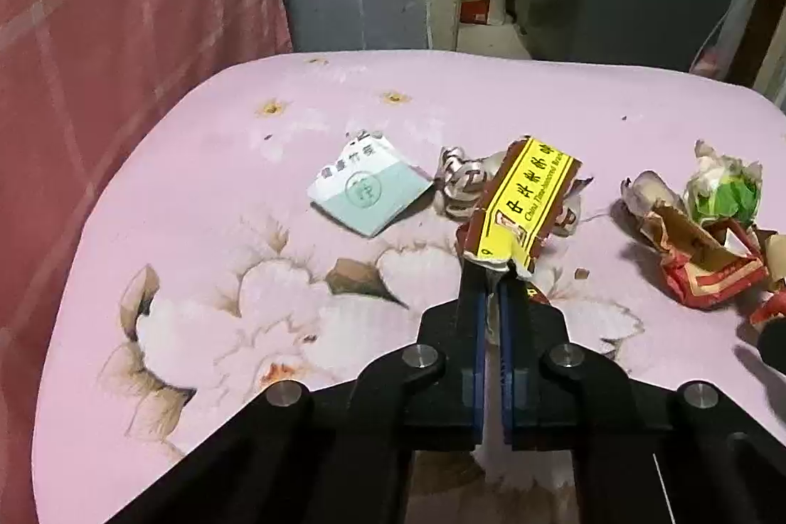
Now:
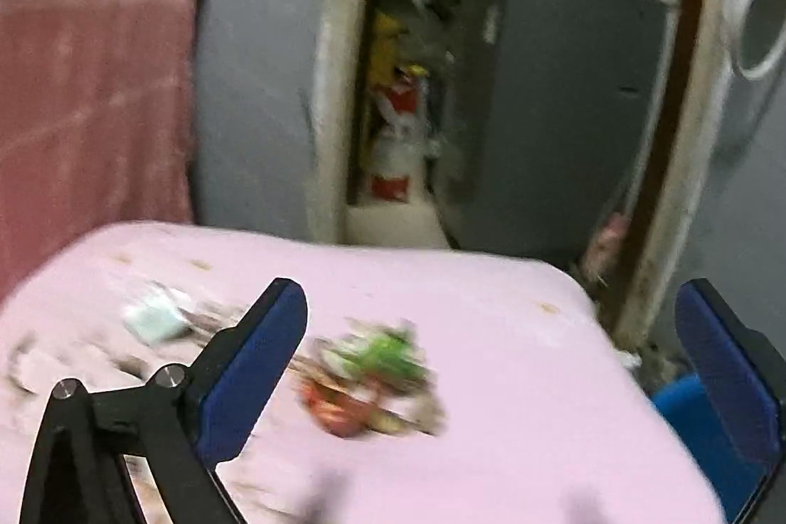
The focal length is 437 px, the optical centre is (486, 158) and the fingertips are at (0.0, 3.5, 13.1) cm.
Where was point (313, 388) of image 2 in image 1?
[676, 250]
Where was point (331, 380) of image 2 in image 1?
[707, 234]
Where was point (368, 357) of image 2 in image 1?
[724, 200]
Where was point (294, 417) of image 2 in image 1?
[640, 295]
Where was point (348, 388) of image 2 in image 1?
[719, 242]
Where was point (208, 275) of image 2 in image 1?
[411, 110]
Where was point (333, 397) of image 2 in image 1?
[701, 256]
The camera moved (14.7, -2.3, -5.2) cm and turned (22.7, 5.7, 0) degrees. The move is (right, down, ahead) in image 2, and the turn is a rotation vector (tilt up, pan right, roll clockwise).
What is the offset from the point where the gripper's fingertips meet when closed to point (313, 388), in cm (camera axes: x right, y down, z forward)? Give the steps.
In image 1: (676, 250)
Lens distortion: too large to triangulate
Depth by eye ≈ 18.6 cm
Right of the camera ≈ -8.8 cm
Down from the camera ≈ 11.7 cm
From the fingertips = (right, down, depth) − fingertips = (-8.8, 11.7, 18.6) − (0.0, 3.5, 13.1) = (-8.8, 8.2, 5.5) cm
Between the fingers? no
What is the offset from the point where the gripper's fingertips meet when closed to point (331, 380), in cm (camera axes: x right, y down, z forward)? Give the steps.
In image 1: (707, 234)
Lens distortion: too large to triangulate
Depth by eye ≈ 19.2 cm
Right of the camera ≈ -7.9 cm
Down from the camera ≈ 11.3 cm
From the fingertips = (right, down, depth) − fingertips = (-7.9, 11.3, 19.2) − (0.0, 3.5, 13.1) = (-7.9, 7.8, 6.1) cm
Between the fingers? no
